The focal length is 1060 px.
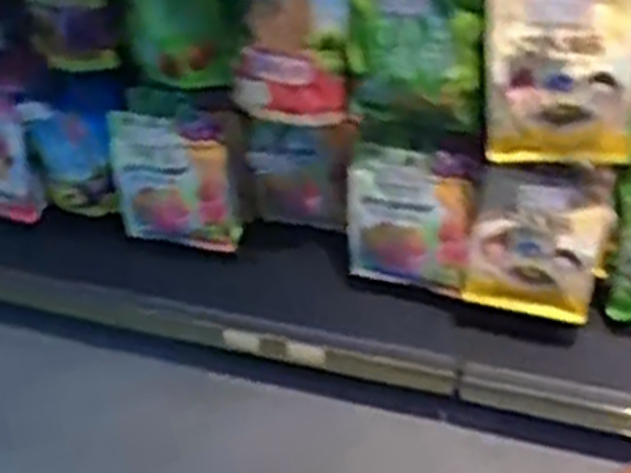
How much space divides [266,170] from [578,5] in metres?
0.64

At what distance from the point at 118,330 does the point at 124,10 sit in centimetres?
65.4

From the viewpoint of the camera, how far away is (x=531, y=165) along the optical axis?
1.53 metres

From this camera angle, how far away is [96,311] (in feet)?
6.42

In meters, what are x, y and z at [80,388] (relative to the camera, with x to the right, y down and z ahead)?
(-0.442, 0.287, 1.978)

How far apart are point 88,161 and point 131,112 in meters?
0.14

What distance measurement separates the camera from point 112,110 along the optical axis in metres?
1.74

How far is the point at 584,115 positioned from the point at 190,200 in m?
0.72

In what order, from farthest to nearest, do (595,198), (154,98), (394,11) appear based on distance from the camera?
1. (154,98)
2. (595,198)
3. (394,11)

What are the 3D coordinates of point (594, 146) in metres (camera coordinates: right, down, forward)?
(0.369, -0.119, 1.424)

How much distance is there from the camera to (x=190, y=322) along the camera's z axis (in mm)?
1864

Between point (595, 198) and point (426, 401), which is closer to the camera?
point (595, 198)

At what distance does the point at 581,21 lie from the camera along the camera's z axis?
1.32 metres

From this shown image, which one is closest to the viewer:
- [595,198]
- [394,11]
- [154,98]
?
[394,11]

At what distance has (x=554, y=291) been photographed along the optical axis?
64.00 inches

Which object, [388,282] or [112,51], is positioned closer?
[112,51]

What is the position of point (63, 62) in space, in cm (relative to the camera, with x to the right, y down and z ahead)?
(-38.2, -26.4, 159.6)

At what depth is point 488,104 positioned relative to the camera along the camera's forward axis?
1.42 meters

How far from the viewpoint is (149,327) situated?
1919 mm

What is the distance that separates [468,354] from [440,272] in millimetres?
149

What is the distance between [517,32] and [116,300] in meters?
0.93

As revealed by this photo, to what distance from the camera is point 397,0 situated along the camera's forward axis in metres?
1.35

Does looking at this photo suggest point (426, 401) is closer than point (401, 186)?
No
